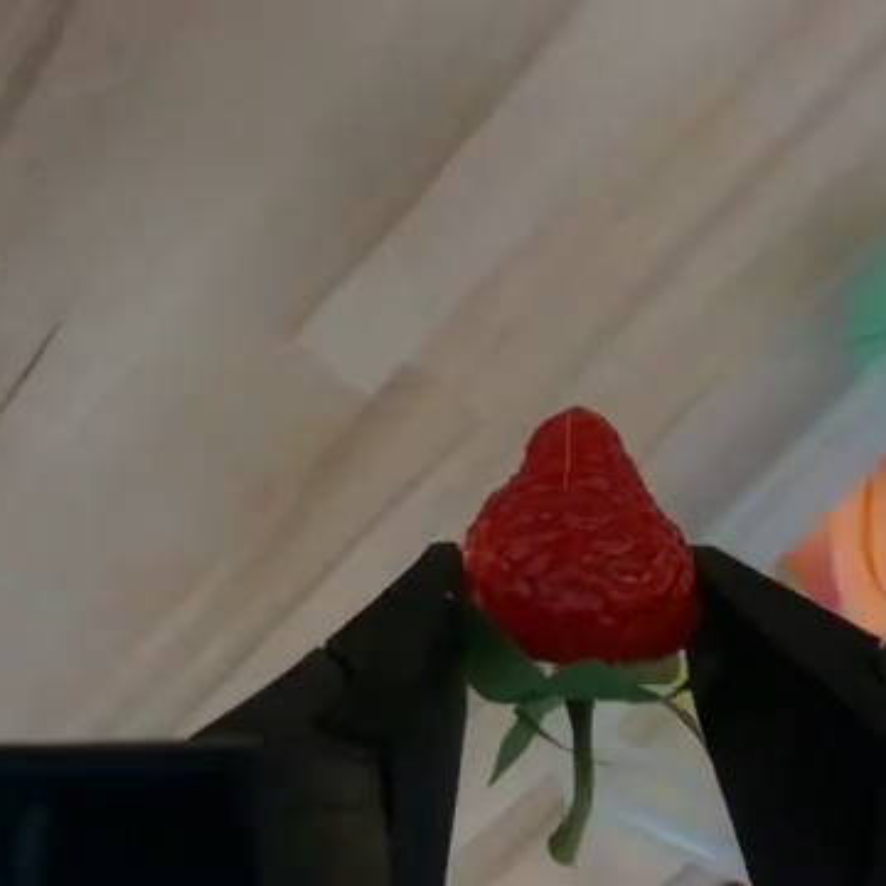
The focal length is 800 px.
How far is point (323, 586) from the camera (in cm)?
21.2
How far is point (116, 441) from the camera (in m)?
0.18
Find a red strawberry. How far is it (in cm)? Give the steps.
Pixel: (579, 554)
Edge pixels: (518, 473), (638, 660)
Size in pixels = √((638 - 518)² + (660 - 473)²) = 222 px
Real size ≈ 2.5 cm
Depth = focal length × real size / size in pixels = 800 × 2.5 / 222 = 9.0 cm
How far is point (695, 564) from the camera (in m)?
0.10
